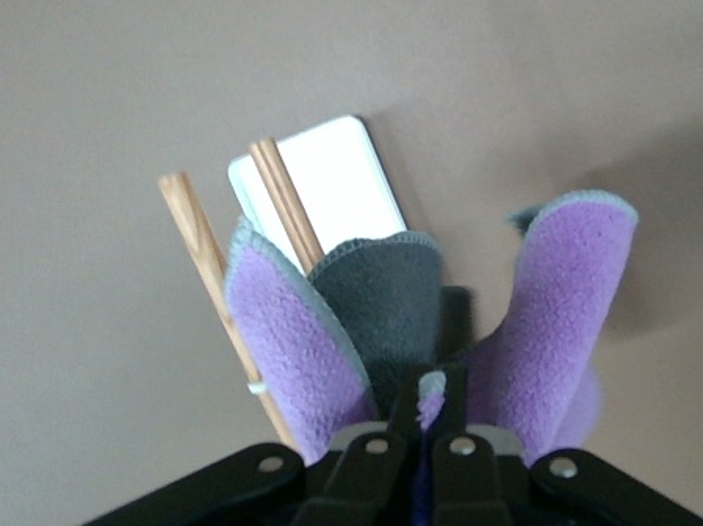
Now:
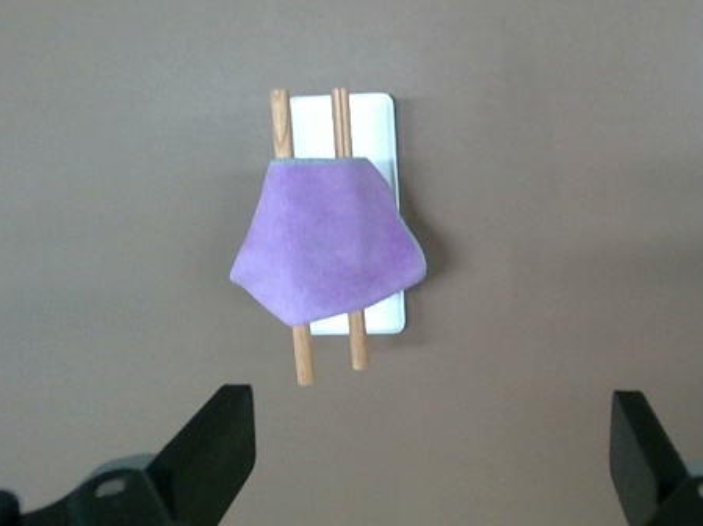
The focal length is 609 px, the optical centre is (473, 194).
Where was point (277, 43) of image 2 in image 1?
[192, 96]
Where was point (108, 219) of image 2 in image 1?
[83, 377]
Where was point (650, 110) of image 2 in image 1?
out of view
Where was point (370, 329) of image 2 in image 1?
hidden
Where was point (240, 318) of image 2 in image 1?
hidden
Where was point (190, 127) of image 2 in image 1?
[130, 239]
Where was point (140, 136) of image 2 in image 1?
[79, 269]
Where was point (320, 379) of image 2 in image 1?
hidden
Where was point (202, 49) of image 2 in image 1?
[107, 136]
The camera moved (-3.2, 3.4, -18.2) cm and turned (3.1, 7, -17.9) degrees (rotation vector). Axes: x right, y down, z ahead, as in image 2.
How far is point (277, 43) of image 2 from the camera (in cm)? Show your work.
Match in image 1: (192, 96)
Lens distortion: small
Without the rotation = (192, 96) rotated by (-3.1, -7, 17.9) degrees = (143, 27)
Shift in x = 143 - 277 = -134 px
Pixels from centre = 143 - 473 = -330 px
Depth = (focal length * move right - pixels from centre * move ahead) / shift = (609 * (-3.2) - (-330) * (-18.2)) / (-134) = (-1948.8 - 6006) / (-134) = -7954.8 / (-134) = 59.4 cm
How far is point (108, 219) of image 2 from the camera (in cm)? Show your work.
Match in image 1: (83, 377)
Lens distortion: small
Without the rotation = (83, 377) rotated by (-3.1, -7, 17.9) degrees = (-86, 276)
Shift in x = -86 - 108 = -194 px
Pixels from centre = -86 - 473 = -559 px
Depth = (focal length * move right - pixels from centre * move ahead) / shift = (609 * (-3.2) - (-559) * (-18.2)) / (-194) = (-1948.8 - 10173.8) / (-194) = -12122.6 / (-194) = 62.5 cm
